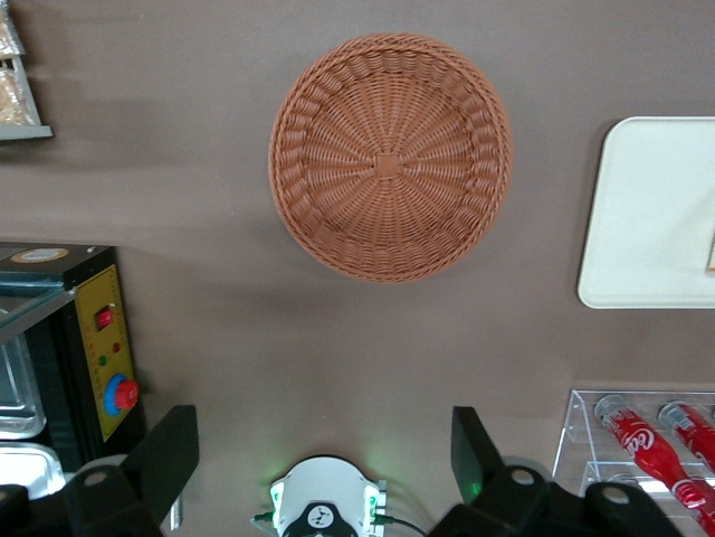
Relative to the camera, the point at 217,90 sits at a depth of 0.545m.
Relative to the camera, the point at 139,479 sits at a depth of 0.112m.
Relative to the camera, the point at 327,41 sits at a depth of 0.525m.
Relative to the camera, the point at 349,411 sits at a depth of 0.712m.
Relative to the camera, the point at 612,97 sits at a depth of 0.546m.
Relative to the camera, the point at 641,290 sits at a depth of 0.635m.
